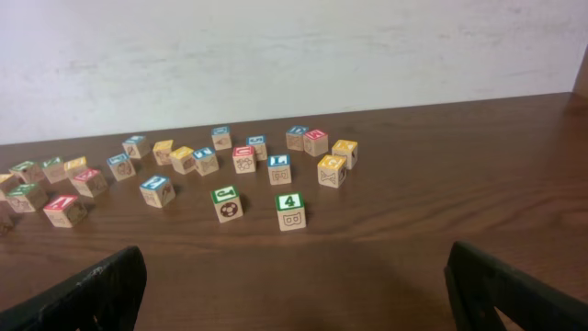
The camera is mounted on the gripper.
1. Give me the side offset to the cube at <158, 192>, measured from the fingertips.
6.9 in to the left
2. From fingertips to the green block at <288, 201>, what's the distance?
9.4 in
3. how far forward along the gripper's pointing direction is the cube at <158, 192> relative to the finger tips
10.5 in
